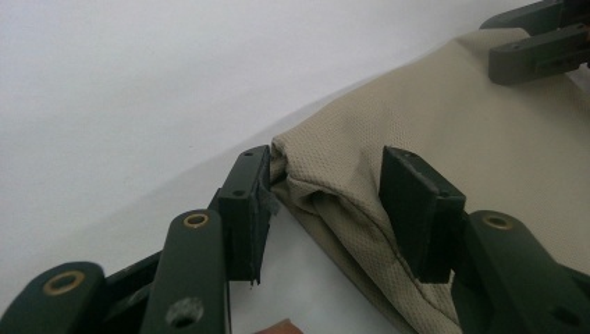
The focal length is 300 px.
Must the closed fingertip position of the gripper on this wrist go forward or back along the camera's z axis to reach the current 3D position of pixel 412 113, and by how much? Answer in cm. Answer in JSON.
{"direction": "forward", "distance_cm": 2.9}

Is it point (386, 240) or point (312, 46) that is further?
point (312, 46)

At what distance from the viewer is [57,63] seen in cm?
11.6

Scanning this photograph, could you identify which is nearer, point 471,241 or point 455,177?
point 471,241

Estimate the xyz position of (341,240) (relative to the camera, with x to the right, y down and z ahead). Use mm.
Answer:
(14, 22, 93)

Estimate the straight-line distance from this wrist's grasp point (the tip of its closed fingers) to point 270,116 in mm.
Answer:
36

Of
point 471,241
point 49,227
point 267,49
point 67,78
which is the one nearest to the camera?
point 471,241

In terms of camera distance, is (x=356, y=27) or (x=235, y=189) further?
(x=356, y=27)

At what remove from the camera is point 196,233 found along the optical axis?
6.5 cm

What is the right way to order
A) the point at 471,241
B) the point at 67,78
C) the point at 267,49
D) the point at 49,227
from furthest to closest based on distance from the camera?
the point at 267,49 > the point at 67,78 > the point at 49,227 > the point at 471,241

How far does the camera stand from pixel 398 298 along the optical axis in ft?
0.290

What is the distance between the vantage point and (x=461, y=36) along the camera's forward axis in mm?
185

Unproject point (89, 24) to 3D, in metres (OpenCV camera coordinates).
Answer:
(-0.089, -0.062, 0.129)

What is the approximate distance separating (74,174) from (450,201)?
112 millimetres

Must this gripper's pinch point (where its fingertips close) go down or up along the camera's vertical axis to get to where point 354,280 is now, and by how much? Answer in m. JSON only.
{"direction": "down", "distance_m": 0.032}

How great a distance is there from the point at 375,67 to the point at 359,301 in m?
0.120

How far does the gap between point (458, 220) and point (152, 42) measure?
13.7cm

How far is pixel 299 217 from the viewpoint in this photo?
0.325 feet

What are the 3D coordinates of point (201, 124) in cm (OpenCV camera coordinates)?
(-3.7, -1.7, 11.9)

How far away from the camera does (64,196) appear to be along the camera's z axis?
0.310ft

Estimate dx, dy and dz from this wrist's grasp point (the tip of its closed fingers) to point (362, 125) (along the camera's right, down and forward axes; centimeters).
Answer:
(1.6, -1.8, 0.7)

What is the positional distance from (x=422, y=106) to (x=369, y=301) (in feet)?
0.317

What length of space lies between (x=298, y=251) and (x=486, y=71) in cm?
16.1

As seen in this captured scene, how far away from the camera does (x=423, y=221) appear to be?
0.242ft

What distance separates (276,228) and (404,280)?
41 millimetres

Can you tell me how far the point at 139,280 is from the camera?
0.205 feet

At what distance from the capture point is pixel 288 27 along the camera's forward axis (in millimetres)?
161
